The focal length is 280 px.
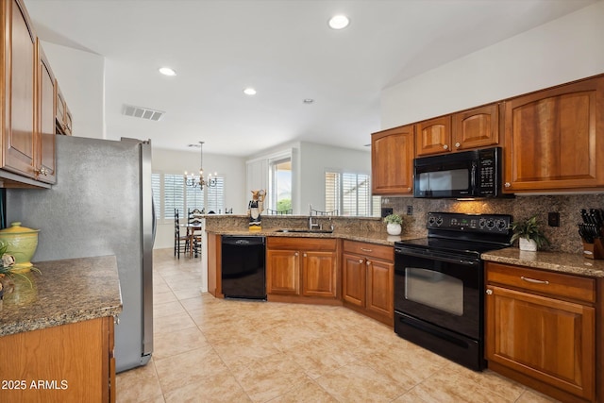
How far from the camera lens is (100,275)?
1.52 metres

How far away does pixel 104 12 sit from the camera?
2.15 m

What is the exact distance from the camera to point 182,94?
379cm

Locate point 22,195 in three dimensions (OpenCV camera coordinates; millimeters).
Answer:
(-1804, -37, 1824)

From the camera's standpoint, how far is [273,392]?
1874 mm

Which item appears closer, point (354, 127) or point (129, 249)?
point (129, 249)

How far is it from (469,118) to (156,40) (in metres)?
2.87

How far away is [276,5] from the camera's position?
2.07 meters

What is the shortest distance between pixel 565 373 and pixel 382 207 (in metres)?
2.19

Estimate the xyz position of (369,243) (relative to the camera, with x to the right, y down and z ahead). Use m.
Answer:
(0.71, 0.45, 2.99)

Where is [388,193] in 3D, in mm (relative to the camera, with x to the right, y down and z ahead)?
(963, -84, 3156)

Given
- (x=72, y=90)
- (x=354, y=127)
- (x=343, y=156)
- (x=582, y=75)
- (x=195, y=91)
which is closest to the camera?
(x=582, y=75)

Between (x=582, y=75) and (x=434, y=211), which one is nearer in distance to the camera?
(x=582, y=75)

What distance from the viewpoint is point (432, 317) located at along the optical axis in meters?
2.38

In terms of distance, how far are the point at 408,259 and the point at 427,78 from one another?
78.3 inches

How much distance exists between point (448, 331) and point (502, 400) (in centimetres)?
53

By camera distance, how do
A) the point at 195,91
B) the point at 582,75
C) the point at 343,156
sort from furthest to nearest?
the point at 343,156
the point at 195,91
the point at 582,75

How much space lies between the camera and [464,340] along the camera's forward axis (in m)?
2.17

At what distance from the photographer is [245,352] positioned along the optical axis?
2.37 meters

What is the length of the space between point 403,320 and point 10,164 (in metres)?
2.83

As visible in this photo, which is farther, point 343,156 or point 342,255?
point 343,156

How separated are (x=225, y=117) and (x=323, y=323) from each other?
3609mm

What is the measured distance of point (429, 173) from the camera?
2760mm
